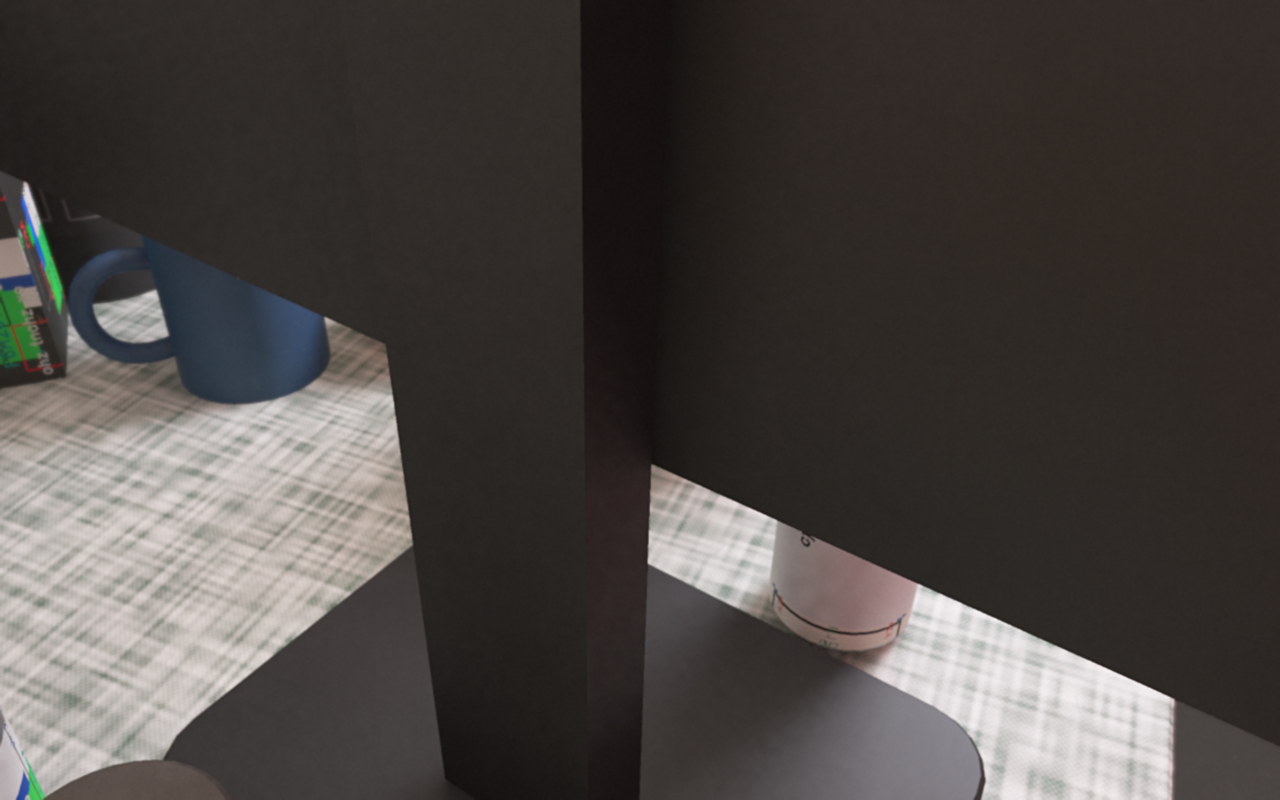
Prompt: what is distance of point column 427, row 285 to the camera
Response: 22.2 cm

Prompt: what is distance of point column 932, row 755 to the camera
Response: 34.3 cm

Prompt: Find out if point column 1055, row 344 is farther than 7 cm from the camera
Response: Yes

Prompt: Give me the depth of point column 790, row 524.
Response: 23.2 cm

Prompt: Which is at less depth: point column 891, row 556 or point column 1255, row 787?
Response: Point column 891, row 556

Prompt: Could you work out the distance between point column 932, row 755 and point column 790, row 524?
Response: 15.3 cm

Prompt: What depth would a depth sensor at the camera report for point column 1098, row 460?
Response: 18.3 cm

